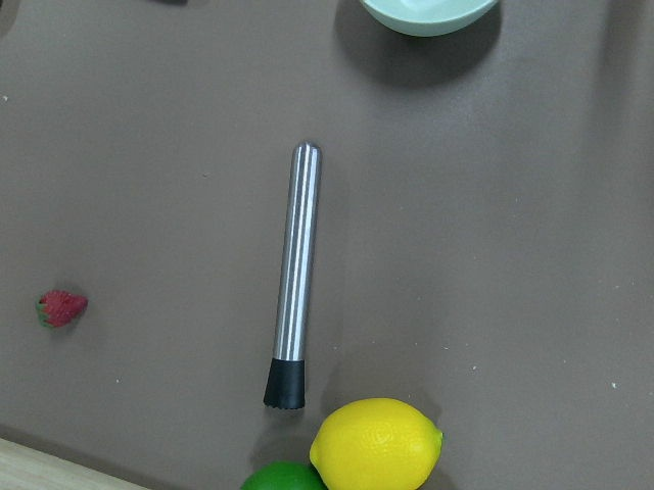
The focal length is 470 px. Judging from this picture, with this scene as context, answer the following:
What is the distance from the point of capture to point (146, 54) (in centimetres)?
43.0

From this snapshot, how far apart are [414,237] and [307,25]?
8.11 inches

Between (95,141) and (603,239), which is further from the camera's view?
(95,141)

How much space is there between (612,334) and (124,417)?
39.2 centimetres

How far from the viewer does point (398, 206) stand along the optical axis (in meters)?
0.379

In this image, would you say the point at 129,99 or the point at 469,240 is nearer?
the point at 469,240

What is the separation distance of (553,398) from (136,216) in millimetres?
368

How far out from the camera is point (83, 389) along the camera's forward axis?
0.408 meters

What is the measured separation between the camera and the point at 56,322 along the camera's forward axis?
393mm

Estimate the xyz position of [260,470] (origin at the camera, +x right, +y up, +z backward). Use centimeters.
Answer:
(-5.1, -16.8, -35.0)

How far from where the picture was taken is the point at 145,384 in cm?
39.9

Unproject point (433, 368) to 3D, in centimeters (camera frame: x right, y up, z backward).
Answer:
(8.1, -9.6, -36.2)

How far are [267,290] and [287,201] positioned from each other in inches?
2.96

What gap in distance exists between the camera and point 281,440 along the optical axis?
1.231 feet

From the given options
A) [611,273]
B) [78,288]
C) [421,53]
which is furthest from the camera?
[78,288]

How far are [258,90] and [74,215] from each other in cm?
20.1

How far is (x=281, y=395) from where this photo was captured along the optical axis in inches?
13.89

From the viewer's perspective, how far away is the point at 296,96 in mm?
402

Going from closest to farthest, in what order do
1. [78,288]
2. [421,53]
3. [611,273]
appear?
1. [611,273]
2. [421,53]
3. [78,288]

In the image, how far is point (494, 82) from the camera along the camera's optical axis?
37.6cm

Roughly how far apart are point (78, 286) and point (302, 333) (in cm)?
21.1

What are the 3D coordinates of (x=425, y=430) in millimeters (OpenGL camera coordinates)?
(66, -127, -320)

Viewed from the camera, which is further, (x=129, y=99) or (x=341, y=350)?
(x=129, y=99)
